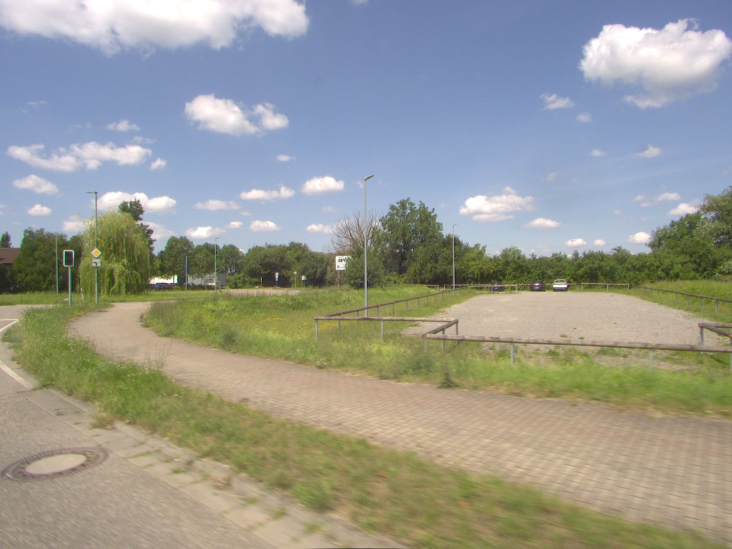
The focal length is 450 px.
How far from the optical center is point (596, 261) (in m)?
63.3

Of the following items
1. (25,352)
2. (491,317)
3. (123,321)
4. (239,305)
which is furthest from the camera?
(239,305)

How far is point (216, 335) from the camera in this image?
41.1ft

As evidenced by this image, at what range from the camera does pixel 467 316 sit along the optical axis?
2764 cm

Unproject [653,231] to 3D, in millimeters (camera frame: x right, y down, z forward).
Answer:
(42300, -6046, 67246)

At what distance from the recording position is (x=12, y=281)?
63.1 meters

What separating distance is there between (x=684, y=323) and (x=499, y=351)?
14232 millimetres

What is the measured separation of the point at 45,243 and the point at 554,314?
218 ft

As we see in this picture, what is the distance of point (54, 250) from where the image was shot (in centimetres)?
6166

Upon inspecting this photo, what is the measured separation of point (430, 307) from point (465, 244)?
4240cm

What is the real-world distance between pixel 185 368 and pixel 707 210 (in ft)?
250

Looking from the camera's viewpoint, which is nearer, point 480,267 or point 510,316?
point 510,316

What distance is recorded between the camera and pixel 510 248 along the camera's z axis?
70.3 meters

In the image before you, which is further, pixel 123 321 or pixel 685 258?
pixel 685 258

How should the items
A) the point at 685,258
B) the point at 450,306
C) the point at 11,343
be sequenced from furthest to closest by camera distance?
1. the point at 685,258
2. the point at 450,306
3. the point at 11,343

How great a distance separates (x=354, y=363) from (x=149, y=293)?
158ft

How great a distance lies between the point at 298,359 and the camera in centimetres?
923

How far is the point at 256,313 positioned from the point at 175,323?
14579 mm

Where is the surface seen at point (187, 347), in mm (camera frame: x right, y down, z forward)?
(-4606, 1796, 11474)

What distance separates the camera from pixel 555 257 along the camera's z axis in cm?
6754

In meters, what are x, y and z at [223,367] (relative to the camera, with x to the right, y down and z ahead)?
(-2.70, 1.68, 8.39)

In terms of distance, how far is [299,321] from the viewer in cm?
2582

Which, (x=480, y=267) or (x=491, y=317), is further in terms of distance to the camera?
(x=480, y=267)
